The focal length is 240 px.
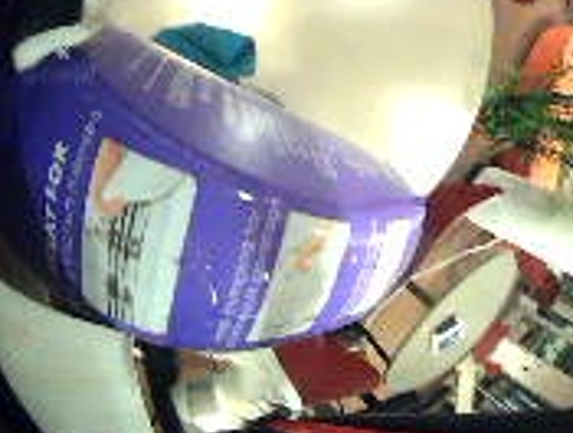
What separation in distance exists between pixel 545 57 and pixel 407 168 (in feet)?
8.275

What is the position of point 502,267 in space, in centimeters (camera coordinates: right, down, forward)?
(104.7, 34.1, 95.9)

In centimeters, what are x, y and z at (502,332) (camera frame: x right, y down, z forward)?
(230.2, 161.3, 213.7)

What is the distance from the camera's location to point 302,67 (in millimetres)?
345

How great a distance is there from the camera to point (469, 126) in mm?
454

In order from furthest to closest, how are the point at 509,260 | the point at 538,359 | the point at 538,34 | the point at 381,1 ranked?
the point at 538,359 > the point at 538,34 > the point at 509,260 > the point at 381,1

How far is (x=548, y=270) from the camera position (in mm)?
2288

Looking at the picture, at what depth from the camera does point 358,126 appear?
0.404 metres

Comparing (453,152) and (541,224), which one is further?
(541,224)

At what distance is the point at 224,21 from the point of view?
0.295 metres

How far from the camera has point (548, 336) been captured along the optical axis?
2.867 m

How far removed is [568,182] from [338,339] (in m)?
2.871

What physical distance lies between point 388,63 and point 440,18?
0.172 meters

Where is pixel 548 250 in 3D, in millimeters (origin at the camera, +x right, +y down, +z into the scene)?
(1566, 354, 995)

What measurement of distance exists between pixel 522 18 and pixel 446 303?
2.615 meters

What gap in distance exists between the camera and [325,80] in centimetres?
35.9

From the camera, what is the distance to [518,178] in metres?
1.351

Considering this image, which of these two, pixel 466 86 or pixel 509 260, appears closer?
pixel 466 86

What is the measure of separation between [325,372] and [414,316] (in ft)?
6.333

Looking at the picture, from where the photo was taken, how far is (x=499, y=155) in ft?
5.483

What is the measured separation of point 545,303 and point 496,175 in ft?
10.764

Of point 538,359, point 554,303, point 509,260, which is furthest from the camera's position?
point 538,359

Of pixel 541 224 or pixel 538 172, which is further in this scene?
pixel 538 172
